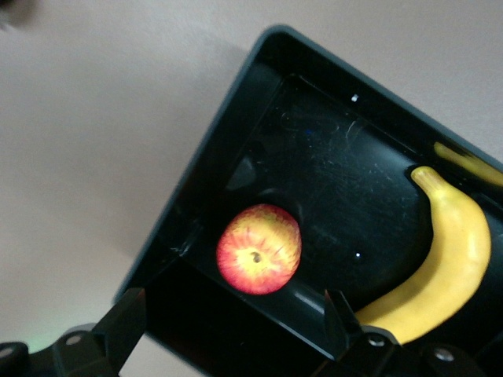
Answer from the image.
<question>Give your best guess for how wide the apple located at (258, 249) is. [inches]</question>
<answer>Roughly 2.6 in.</answer>
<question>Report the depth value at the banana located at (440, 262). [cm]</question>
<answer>Roughly 25.0 cm.</answer>
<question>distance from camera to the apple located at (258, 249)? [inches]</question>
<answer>Roughly 9.3 in.</answer>
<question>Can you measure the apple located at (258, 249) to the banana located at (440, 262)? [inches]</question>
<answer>Roughly 6.0 in.</answer>
